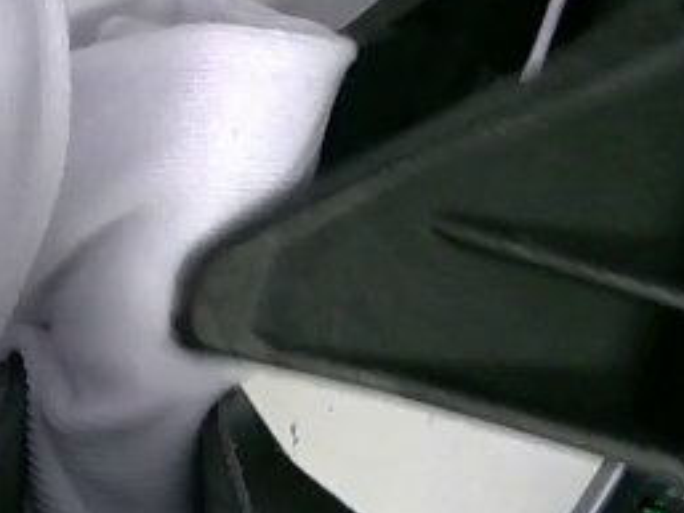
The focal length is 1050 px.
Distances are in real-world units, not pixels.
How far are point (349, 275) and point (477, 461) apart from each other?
22.6 centimetres

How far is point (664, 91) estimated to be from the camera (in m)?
0.147

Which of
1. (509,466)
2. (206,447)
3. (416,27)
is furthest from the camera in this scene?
(509,466)

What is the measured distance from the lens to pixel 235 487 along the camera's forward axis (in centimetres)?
9.9

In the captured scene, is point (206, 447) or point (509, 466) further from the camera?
point (509, 466)

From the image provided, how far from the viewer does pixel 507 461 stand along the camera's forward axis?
0.373 meters

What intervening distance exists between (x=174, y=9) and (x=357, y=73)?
0.132 ft

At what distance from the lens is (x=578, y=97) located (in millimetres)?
140

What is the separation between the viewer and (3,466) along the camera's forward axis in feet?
0.352

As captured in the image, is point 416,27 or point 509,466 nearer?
point 416,27

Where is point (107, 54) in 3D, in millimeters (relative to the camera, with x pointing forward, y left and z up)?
(127, 29, 25)

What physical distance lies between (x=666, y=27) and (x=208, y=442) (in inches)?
3.16

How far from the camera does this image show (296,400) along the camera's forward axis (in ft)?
0.786

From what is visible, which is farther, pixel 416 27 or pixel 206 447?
pixel 416 27

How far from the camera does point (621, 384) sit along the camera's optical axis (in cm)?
16.0

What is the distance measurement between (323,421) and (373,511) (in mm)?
50

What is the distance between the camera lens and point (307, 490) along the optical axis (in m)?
0.100

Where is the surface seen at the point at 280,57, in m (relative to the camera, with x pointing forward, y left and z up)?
(0.136, 0.008, 0.026)

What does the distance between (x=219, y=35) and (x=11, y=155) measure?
0.030 m

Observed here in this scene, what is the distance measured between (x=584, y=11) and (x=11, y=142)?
0.395 ft

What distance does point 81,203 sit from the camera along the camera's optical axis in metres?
0.125

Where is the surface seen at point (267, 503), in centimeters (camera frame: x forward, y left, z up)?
(9.5, 0.7, -2.3)

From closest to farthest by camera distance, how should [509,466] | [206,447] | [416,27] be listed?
[206,447] → [416,27] → [509,466]
